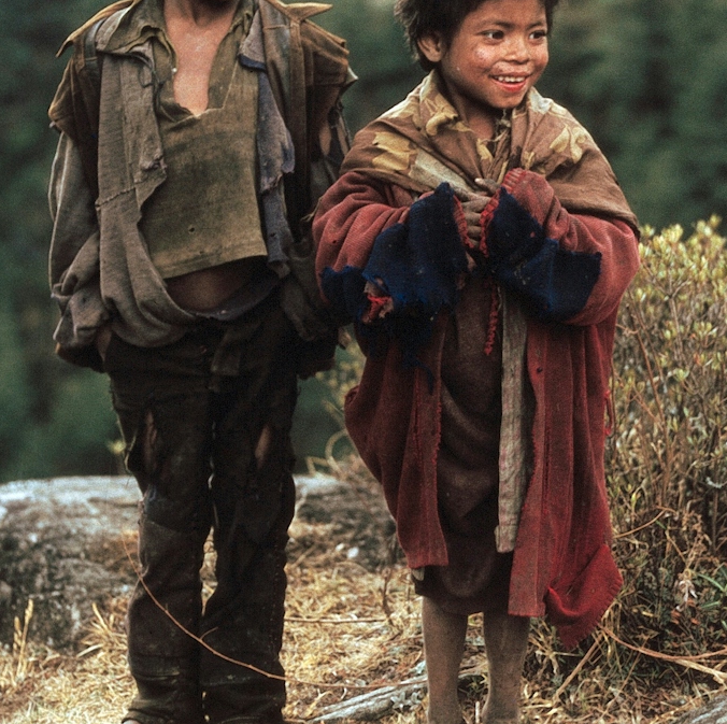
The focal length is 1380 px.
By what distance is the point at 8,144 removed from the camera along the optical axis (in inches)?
1950

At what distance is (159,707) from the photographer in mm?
3343

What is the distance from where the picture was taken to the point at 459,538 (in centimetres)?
274

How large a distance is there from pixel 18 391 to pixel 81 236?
39458 millimetres

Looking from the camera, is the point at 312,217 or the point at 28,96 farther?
the point at 28,96

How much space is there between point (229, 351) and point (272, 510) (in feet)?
1.30

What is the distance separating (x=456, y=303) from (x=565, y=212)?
0.92 ft

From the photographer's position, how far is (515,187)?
8.05 ft

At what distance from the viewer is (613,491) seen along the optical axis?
3.44m

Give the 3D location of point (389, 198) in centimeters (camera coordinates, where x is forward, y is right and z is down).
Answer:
(268, 5, -32)

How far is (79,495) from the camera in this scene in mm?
5009

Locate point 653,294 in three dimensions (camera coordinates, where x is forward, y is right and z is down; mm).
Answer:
(3604, 765, -178)

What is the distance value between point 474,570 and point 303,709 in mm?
1021

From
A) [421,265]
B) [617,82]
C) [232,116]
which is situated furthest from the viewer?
[617,82]

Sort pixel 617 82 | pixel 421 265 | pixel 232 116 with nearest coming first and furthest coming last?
1. pixel 421 265
2. pixel 232 116
3. pixel 617 82

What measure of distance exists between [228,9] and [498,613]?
143 cm

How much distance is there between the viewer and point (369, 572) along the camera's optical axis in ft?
14.7

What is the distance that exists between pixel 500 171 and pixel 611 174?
0.81ft

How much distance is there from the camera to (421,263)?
2.46 meters

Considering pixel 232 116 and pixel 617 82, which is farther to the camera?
pixel 617 82

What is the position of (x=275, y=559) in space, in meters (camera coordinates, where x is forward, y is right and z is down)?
(3.26, -0.20, 0.46)

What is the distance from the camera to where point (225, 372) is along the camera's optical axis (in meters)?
3.05
